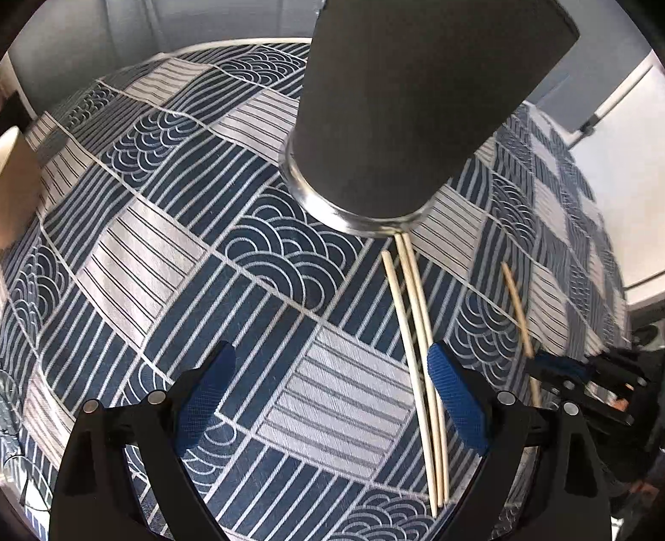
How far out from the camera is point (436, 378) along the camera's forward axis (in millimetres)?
100

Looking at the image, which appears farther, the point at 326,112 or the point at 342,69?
the point at 326,112

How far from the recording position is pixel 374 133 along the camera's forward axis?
10.3cm

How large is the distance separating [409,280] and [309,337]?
0.074 metres

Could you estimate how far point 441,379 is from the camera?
0.094m

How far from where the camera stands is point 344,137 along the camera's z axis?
0.114 m

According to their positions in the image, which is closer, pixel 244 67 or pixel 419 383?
pixel 419 383

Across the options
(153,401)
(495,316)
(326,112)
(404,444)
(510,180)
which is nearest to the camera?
(153,401)

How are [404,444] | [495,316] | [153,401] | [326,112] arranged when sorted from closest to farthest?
[153,401], [326,112], [404,444], [495,316]

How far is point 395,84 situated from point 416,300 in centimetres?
12.6

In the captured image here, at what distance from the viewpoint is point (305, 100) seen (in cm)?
11.8

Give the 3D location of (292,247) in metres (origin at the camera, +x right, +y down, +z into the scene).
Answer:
(-0.025, -0.014, 0.159)

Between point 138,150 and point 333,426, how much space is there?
247 mm

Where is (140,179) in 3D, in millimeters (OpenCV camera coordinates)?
(-142, -68, 148)

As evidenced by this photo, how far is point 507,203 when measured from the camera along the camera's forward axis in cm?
21.9

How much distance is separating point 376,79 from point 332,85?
0.023m

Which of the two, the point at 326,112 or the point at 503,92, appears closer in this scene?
the point at 503,92

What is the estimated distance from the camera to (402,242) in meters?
0.173

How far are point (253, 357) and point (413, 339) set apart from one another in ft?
0.321

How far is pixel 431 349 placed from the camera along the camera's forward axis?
108mm

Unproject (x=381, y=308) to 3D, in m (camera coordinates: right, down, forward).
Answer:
(0.030, 0.023, 0.160)

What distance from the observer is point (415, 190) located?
13.8 centimetres

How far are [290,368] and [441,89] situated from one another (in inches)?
5.92
